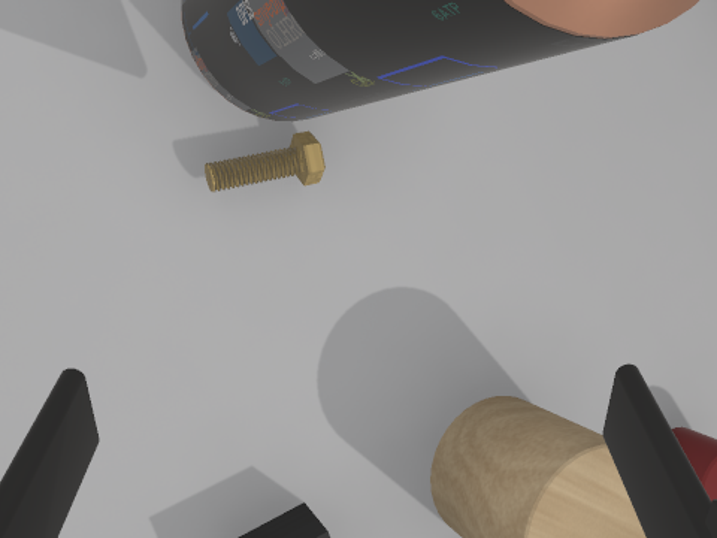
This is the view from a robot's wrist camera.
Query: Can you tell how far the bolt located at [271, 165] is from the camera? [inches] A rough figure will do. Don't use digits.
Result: Eight inches
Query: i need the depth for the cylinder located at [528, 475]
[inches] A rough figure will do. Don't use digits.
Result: Eight inches
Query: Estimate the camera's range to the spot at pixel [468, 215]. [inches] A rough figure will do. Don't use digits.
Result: Nine inches
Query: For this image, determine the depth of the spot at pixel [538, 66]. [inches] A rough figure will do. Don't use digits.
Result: Nine inches
